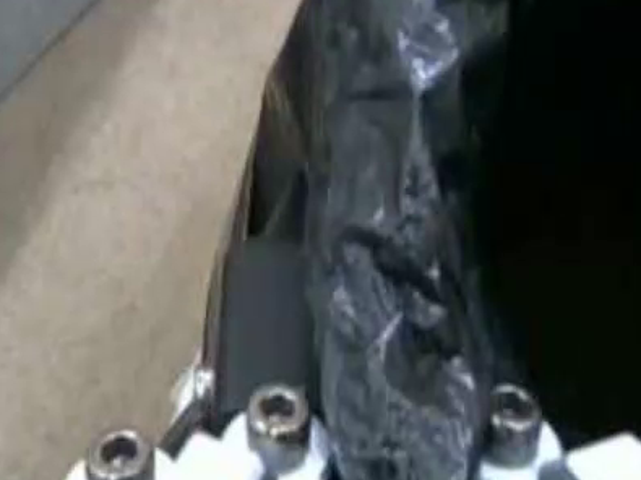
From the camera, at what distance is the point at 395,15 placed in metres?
0.12

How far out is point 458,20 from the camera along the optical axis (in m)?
0.12

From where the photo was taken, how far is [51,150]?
0.59 metres

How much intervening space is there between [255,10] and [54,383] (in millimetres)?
292

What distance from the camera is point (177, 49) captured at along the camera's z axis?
640 mm

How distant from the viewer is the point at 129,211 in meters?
0.56

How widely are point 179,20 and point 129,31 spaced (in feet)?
0.14

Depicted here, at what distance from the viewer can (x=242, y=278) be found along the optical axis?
0.376ft

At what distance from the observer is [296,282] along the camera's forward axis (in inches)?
4.51

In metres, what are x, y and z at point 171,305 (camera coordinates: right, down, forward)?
(-0.100, 0.033, 0.528)

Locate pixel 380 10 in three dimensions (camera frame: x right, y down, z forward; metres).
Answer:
(0.009, -0.026, 0.120)

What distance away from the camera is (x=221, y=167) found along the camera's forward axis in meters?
0.58

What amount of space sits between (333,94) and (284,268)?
0.02 m
